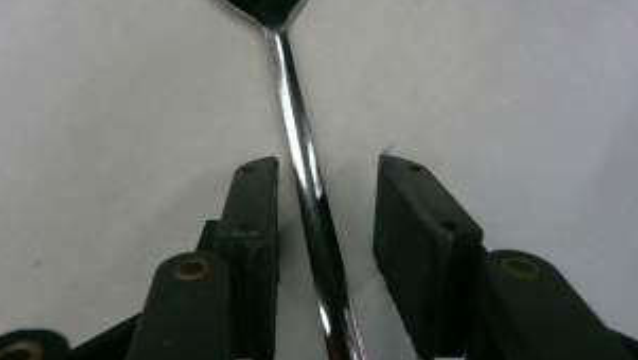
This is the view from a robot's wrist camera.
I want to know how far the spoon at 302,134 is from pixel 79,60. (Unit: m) roughly 0.06 m
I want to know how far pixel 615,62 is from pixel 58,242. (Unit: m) roughly 0.15 m
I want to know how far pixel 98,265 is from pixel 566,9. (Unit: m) roughly 0.14 m
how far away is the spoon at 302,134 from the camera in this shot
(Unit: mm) roughly 115 mm
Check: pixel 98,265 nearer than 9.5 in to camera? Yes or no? yes
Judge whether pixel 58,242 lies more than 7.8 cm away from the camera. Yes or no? yes
